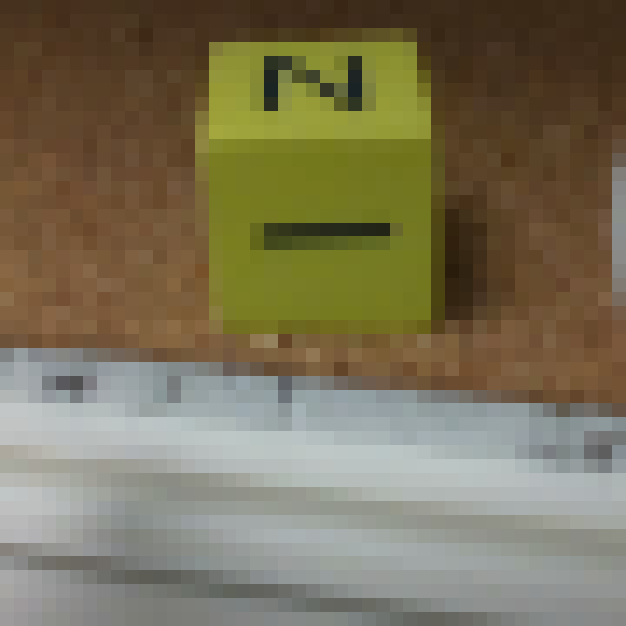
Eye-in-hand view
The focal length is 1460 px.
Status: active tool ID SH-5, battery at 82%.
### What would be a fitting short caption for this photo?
Yellow-green block on a brown speckled surface

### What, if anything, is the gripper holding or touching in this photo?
No gripper is in view, and nothing appears to be held.

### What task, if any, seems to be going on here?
Unclear, possibly approaching a block

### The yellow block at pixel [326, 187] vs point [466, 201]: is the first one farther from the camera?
No.

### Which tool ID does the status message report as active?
SH-5

